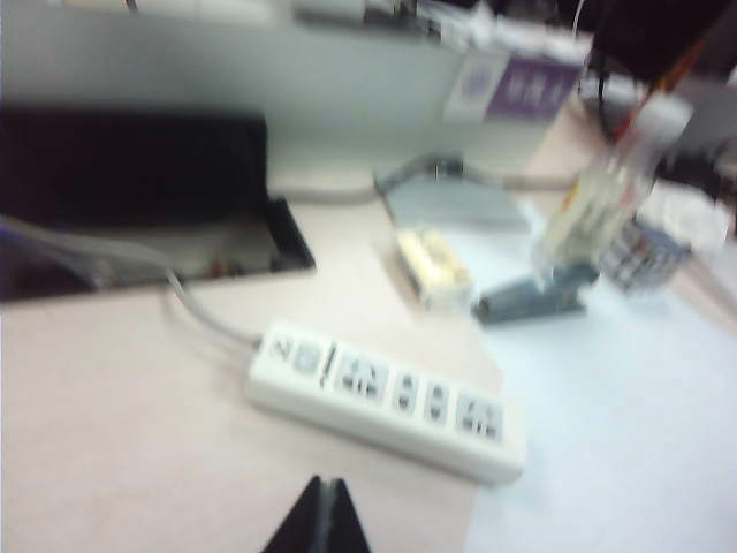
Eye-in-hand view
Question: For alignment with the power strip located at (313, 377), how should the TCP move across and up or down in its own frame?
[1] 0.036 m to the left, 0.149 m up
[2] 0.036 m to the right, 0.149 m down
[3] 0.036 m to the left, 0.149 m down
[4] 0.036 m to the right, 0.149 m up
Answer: [3] 0.036 m to the left, 0.149 m down

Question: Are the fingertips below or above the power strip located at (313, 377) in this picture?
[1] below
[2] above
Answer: [1] below

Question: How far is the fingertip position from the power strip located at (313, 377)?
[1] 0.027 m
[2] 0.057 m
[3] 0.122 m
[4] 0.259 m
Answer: [4] 0.259 m

